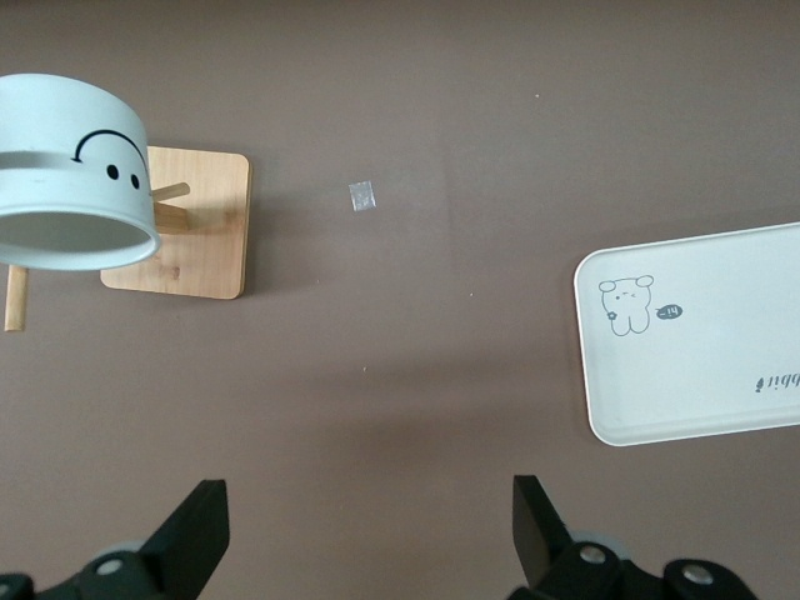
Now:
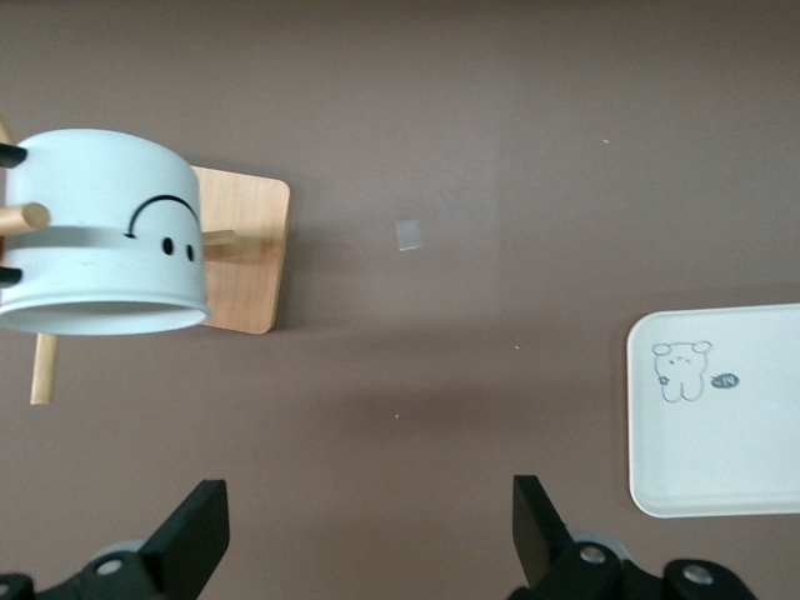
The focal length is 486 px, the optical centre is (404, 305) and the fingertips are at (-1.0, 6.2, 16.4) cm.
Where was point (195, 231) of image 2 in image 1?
[140, 165]
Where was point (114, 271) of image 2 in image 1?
[63, 188]
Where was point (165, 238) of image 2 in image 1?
[110, 165]
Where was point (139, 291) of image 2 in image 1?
[87, 205]
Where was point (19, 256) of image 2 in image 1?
out of view
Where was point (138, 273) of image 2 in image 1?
[85, 190]
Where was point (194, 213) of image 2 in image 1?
[138, 150]
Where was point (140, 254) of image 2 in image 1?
[87, 176]
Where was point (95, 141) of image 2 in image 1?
[42, 82]
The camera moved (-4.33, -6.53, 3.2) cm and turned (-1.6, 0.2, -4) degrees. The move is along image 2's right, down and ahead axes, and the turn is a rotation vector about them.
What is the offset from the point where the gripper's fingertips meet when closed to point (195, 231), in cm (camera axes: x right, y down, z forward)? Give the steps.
Match in image 1: (140, 165)
Lens distortion: small
Without the rotation = (140, 165) rotated by (1.6, -0.2, 4) degrees = (146, 131)
Disparity in y = 131 - 231 = -100 px
Pixels from centre = 131 - 305 = -174 px
Depth = (focal length * move down - pixels from centre * move ahead) / disparity = (486 * (-6.53) - (-174) * 3.2) / (-100) = (-3173.58 - (-556.8)) / (-100) = -2616.78 / (-100) = 26.2 cm
Right of the camera = (x - centre x) * depth / focal length = (195 - 404) * 26.2 / 486 = -11.3 cm
Down from the camera = (y - centre y) * depth / focal length = (231 - 305) * 26.2 / 486 = -4.0 cm
Offset = (right, down, depth) - fingertips = (-11.3, -4.0, 26.2) - (-1.0, 6.2, 16.4) = (-10.3, -10.2, 9.8) cm
Between the fingers? no
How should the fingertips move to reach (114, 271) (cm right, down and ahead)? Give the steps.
Match in image 1: (63, 188)
Lens distortion: small
Without the rotation = (63, 188) rotated by (1.6, -0.2, 4) degrees = (67, 149)
Disparity in y = 149 - 271 = -122 px
Pixels from centre = 149 - 305 = -156 px
Depth = (focal length * move down - pixels from centre * move ahead) / disparity = (486 * (-6.53) - (-156) * 3.2) / (-122) = (-3173.58 - (-499.2)) / (-122) = -2674.38 / (-122) = 21.9 cm
Right of the camera = (x - centre x) * depth / focal length = (114 - 404) * 21.9 / 486 = -13.1 cm
Down from the camera = (y - centre y) * depth / focal length = (271 - 305) * 21.9 / 486 = -1.5 cm
Offset = (right, down, depth) - fingertips = (-13.1, -1.5, 21.9) - (-1.0, 6.2, 16.4) = (-12.1, -7.7, 5.5) cm
Between the fingers? no
